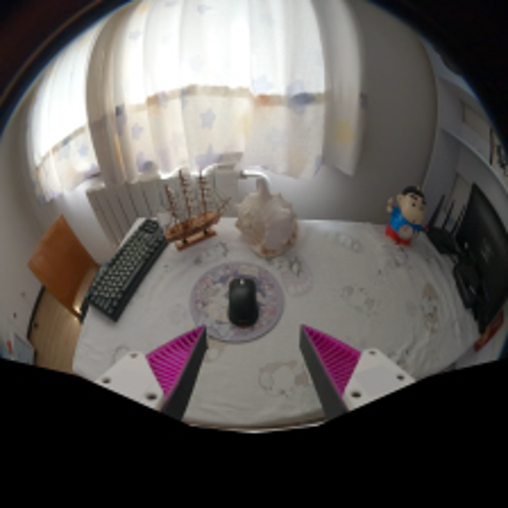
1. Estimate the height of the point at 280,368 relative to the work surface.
0.0 centimetres
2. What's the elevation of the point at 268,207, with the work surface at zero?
12.3 centimetres
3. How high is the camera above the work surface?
41.5 centimetres
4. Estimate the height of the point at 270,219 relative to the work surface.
10.2 centimetres
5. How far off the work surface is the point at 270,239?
5.1 centimetres
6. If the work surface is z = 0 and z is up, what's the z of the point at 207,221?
6.1 centimetres
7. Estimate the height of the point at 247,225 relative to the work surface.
6.6 centimetres
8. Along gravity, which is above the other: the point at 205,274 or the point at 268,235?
The point at 268,235
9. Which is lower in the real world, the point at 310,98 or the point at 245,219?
The point at 245,219
